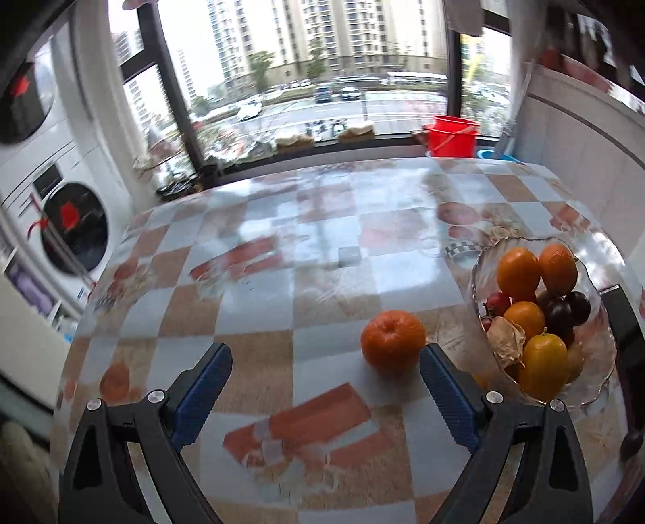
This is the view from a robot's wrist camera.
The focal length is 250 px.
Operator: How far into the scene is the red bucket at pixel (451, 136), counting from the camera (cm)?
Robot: Maybe 104.5 cm.
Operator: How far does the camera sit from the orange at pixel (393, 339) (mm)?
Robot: I'd estimate 133 mm.
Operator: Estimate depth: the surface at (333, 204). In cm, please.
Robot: Roughly 27.6 cm from the viewpoint.
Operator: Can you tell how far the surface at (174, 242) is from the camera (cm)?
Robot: It's roughly 28.3 cm from the lens.
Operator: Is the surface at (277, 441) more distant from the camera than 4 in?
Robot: Yes
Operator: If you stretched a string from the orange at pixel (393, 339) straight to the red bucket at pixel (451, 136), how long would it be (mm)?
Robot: About 1356 mm.
